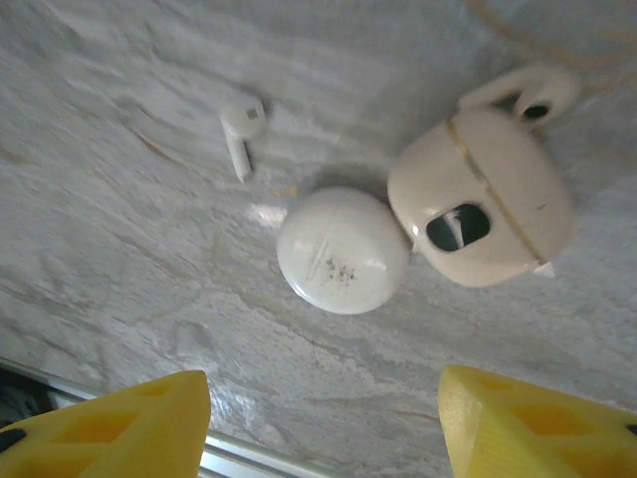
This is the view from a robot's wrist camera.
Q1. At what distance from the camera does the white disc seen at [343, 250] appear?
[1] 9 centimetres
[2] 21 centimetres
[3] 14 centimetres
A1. 3

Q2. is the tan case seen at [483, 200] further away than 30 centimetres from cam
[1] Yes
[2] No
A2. 2

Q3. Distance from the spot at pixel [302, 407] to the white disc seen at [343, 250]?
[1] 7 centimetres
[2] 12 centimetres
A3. 2

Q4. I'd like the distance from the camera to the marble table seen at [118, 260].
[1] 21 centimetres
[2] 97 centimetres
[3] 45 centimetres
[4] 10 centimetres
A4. 1

